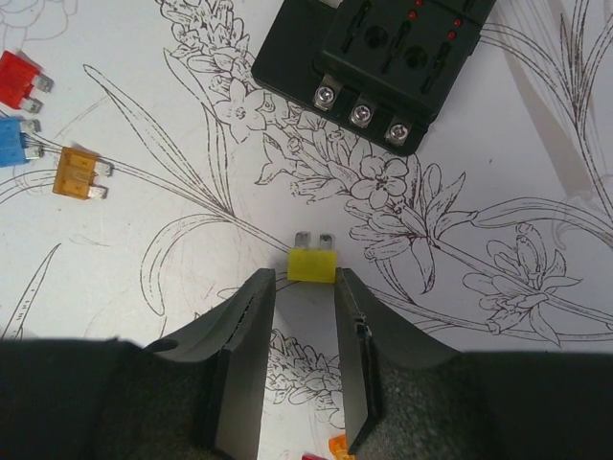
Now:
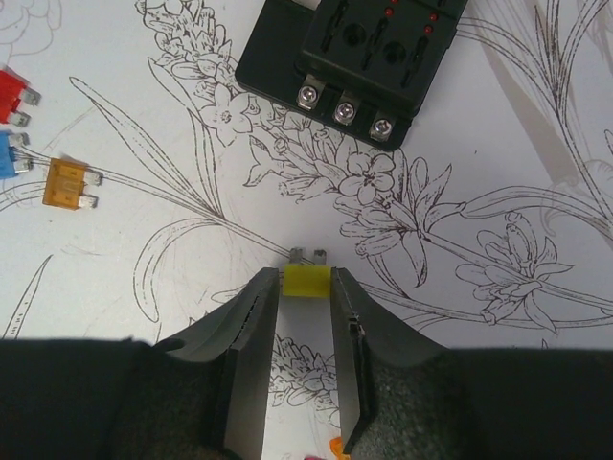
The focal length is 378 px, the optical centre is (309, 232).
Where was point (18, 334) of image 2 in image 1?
[24, 321]
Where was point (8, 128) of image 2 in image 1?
[19, 114]
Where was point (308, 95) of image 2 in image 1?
[325, 95]
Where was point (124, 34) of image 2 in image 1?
[141, 24]
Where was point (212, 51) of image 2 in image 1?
[229, 45]
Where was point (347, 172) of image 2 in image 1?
[359, 174]
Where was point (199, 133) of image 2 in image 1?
[212, 128]
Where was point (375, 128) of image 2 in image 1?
[391, 133]
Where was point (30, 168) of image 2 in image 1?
[40, 155]
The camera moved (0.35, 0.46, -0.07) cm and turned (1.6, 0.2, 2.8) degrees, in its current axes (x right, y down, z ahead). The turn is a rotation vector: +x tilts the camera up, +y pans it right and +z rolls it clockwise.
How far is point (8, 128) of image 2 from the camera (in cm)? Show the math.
Match in image 1: (19, 114)
Lens distortion: small
Corrected for the turn = (19, 114) rotated by (-1.6, -0.2, -2.8) degrees = (14, 139)
Parallax in y = 139 - 128 = 11 px
Pixels from centre = 139 - 232 = -93 px
Depth = (focal length * move down - pixels from centre * move ahead) / parallax = (378 * 0.46 - (-93) * (-0.07)) / 11 = (173.88 - 6.51) / 11 = 167.37 / 11 = 15.2 cm
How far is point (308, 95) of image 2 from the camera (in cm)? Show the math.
Match in image 1: (325, 95)
Lens distortion: small
Corrected for the turn = (325, 95) rotated by (-1.6, -0.2, -2.8) degrees = (317, 106)
Parallax in y = 106 - 95 = 11 px
Pixels from centre = 106 - 232 = -126 px
Depth = (focal length * move down - pixels from centre * move ahead) / parallax = (378 * 0.46 - (-126) * (-0.07)) / 11 = (173.88 - 8.82) / 11 = 165.06 / 11 = 15.0 cm
